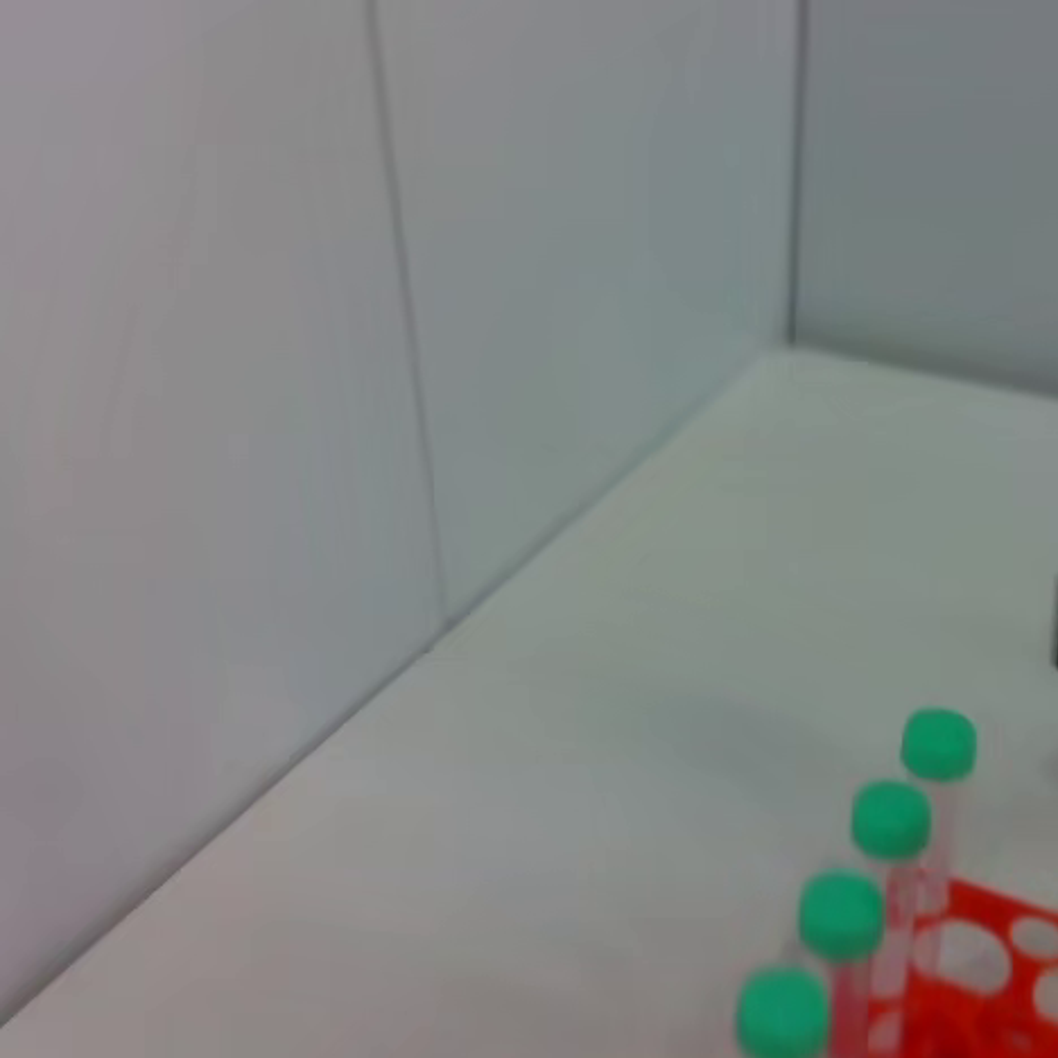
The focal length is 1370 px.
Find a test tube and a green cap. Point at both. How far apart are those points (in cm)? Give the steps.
Test tube: at (842, 905), depth ≈ 33.4 cm
Green cap: at (781, 1018), depth ≈ 30.4 cm
Offset in the image plane ≈ 2.4 cm
Depth offset = 33.4 - 30.4 = 3.0 cm
Distance = √(offset in the image plane² + depth offset²) = √(2.4² + 3.0²) = 3.8 cm
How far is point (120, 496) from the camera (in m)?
0.43
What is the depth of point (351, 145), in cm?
48.2
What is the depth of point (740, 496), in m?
0.74
